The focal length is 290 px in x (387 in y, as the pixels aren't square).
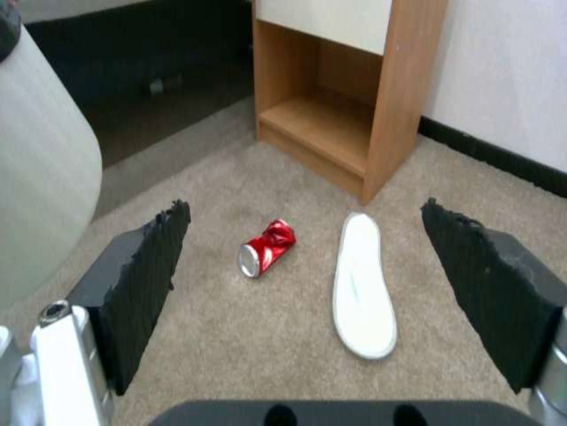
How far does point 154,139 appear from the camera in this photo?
917 millimetres

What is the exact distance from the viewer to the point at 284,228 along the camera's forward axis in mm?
604

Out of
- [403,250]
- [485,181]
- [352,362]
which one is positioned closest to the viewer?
[352,362]

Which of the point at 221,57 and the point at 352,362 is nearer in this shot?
the point at 352,362

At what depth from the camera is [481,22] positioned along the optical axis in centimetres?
74.7

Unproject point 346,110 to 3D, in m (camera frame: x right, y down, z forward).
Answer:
(0.192, -0.241, 0.901)

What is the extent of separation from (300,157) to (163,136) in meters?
0.46

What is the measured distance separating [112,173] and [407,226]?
78.7cm

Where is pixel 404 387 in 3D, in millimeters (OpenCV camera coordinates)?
(185, 202, 444)

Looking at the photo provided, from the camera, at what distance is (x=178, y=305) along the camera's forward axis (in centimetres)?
53.5

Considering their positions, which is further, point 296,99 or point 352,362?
point 296,99

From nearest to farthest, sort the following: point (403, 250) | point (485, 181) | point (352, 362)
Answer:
1. point (352, 362)
2. point (403, 250)
3. point (485, 181)

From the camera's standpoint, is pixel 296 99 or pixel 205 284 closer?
pixel 205 284

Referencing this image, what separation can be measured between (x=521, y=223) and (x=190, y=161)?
2.821ft

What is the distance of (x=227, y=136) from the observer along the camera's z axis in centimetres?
93.1

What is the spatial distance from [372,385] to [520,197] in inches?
23.82

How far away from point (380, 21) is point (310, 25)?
0.543 feet

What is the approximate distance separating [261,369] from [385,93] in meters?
0.46

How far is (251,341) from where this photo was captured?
49.1 centimetres

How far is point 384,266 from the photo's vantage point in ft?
1.96

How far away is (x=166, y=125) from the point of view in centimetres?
94.9

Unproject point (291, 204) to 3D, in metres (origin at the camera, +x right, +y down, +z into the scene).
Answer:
(0.016, -0.016, 0.720)

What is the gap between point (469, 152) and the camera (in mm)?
856
